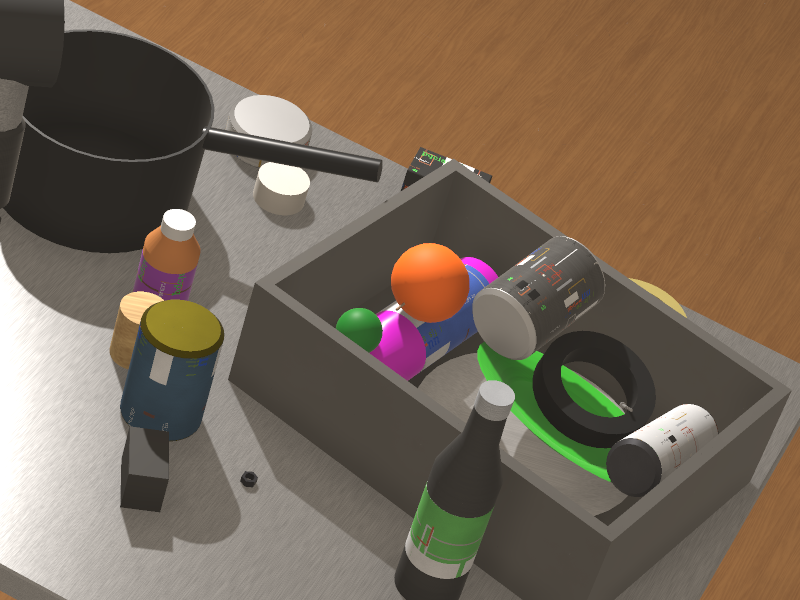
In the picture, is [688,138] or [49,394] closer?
[49,394]

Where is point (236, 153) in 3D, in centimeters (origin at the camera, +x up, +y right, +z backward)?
(13.8, -15.4, -264.3)

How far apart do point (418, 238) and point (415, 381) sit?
0.160m

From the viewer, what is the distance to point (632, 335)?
2631mm

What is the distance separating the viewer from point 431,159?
2800mm

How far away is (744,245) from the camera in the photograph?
430.7 cm

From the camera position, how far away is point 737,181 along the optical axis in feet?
14.531

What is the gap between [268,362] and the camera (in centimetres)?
252.0

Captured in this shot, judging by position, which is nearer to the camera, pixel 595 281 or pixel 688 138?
pixel 595 281

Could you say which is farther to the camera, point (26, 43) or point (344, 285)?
point (344, 285)

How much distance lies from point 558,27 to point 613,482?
2258mm

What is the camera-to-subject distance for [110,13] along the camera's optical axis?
4.360 m

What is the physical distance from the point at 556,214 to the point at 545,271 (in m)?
1.721

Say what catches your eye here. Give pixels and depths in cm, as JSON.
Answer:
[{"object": "can", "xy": [659, 449], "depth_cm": 244.5}]

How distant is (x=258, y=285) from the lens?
97.89 inches

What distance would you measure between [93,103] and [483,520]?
680 mm

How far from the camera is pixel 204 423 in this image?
8.245 feet

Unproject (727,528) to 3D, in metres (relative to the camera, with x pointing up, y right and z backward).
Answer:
(-0.210, 0.301, -2.577)
